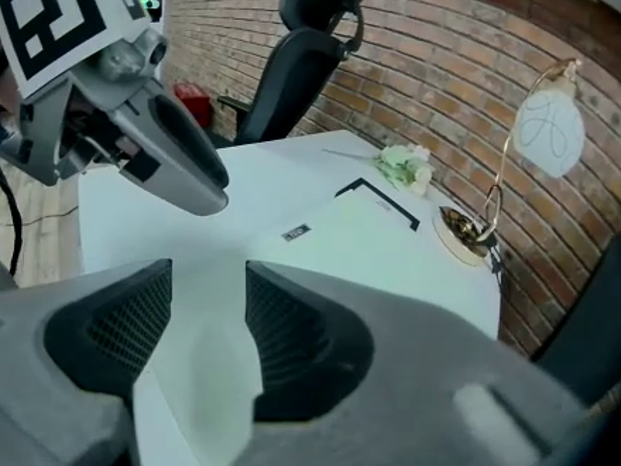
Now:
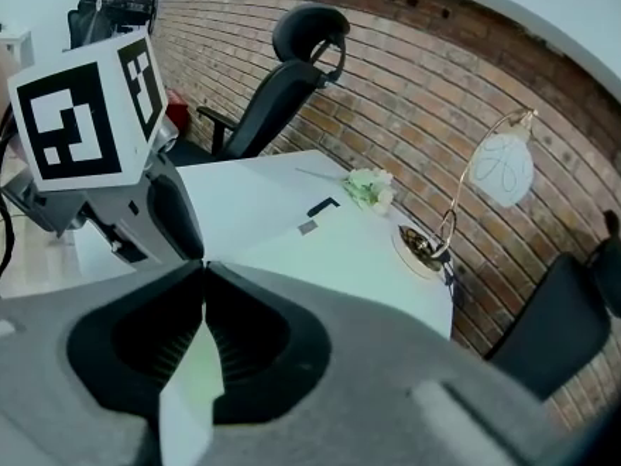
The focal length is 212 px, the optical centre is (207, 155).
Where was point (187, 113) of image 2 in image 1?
[209, 105]
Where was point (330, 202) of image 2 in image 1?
[362, 183]
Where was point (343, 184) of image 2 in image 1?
[376, 163]
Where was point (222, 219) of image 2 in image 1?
[238, 204]
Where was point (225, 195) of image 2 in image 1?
[242, 180]
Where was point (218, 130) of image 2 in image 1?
[240, 118]
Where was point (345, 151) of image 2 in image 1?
[376, 129]
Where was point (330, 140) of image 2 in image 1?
[360, 118]
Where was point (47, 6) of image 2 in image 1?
hidden
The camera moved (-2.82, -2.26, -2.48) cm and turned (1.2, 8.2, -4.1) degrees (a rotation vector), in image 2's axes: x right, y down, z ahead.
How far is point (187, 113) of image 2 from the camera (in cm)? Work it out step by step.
Same point in image 1: (209, 105)
Lens distortion: small
With the camera's turn undone = (209, 105) rotated by (-1.2, -8.2, 4.1) degrees = (182, 108)
Disparity in x = 182 − 187 = -5 px, too small to triangulate
Estimated depth ≈ 151.2 cm
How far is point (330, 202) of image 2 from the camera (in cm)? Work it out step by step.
Same point in image 1: (362, 183)
Lens distortion: too large to triangulate
Estimated depth ≈ 44.7 cm
